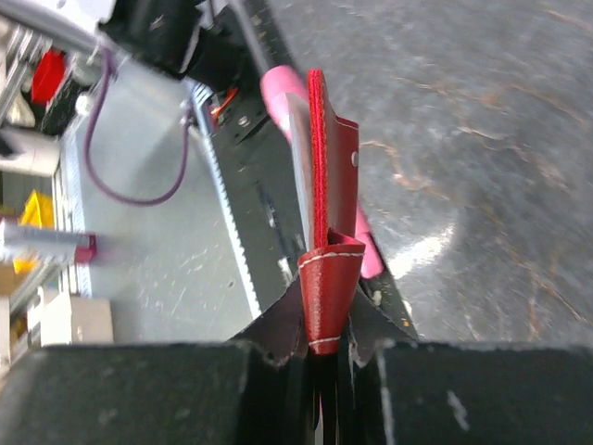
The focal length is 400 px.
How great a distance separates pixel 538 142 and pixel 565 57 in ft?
0.202

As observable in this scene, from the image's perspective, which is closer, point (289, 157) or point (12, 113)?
point (289, 157)

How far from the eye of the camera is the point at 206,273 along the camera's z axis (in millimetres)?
487

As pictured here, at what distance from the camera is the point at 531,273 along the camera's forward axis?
0.842 ft

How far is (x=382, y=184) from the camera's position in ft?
1.136

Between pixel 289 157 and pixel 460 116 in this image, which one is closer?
pixel 460 116

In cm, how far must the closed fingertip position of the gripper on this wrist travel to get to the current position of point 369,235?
20.5

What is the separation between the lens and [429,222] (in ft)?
1.022

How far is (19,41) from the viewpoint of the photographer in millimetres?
1178

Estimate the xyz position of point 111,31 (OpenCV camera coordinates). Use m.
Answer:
(-0.172, -0.179, 0.389)

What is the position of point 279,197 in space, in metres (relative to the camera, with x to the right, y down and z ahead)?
(-0.017, -0.026, 0.423)

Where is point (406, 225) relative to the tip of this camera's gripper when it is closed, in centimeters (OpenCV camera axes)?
(8.0, -1.5, 17.6)

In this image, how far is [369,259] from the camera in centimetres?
34.4

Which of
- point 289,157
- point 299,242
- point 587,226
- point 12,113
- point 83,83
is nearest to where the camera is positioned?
point 587,226

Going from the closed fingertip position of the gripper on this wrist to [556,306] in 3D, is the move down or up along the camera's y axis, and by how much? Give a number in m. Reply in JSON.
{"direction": "down", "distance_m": 0.037}

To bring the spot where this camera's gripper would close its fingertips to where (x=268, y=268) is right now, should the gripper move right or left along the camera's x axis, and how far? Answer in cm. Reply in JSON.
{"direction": "left", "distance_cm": 3.9}

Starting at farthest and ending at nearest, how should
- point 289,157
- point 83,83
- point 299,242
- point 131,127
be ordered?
point 83,83 > point 131,127 > point 289,157 > point 299,242

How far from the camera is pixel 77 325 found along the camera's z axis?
57.6cm

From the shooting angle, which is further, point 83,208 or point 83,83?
point 83,83

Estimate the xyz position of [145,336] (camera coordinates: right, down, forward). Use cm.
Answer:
(-20.3, 15.5, 55.6)

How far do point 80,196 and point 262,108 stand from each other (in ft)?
1.614

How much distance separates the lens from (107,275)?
65.6 centimetres

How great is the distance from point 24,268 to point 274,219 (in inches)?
119.29

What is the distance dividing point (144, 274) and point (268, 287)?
0.819ft

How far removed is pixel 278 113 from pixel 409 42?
0.460 feet

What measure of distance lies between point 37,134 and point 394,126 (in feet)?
2.738

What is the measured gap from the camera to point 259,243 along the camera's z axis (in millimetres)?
432
